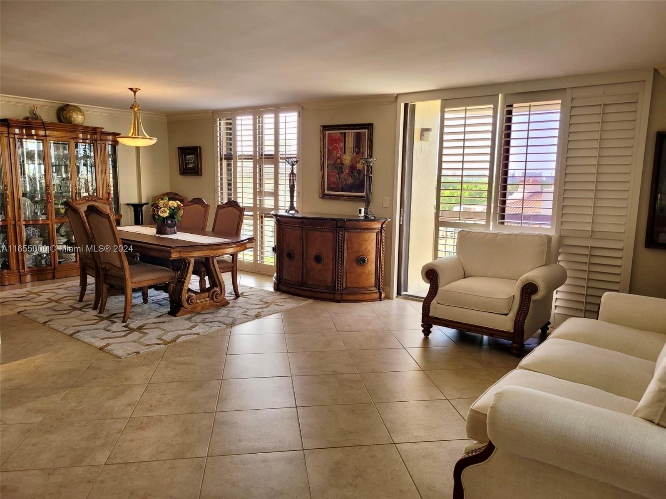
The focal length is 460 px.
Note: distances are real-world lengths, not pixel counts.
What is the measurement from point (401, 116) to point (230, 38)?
8.20 ft

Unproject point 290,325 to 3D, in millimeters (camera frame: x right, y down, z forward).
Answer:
(-396, 705, 4242)

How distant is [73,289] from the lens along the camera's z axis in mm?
5363

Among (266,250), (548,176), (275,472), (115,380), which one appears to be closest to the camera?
(275,472)

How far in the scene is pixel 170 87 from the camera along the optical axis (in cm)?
485

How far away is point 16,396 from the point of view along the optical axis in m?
2.79

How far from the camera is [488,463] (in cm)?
166

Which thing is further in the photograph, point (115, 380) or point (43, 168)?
point (43, 168)

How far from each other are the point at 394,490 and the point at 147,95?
5058mm

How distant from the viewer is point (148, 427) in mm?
2471

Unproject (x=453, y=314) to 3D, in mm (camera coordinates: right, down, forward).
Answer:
(1015, 545, 3852)

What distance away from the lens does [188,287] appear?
5000mm

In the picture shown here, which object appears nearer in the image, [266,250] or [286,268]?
[286,268]

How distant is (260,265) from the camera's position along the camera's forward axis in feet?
21.6

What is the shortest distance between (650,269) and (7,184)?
6.75m

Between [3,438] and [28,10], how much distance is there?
2346mm

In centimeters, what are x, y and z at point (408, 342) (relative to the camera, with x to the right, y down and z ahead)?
(64, 79, 388)

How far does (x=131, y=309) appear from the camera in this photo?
457 cm

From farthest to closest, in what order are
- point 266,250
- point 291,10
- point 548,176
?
point 266,250 → point 548,176 → point 291,10

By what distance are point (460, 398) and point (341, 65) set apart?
2.69 meters

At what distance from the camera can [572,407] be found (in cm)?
150

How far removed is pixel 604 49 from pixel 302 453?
10.6 feet
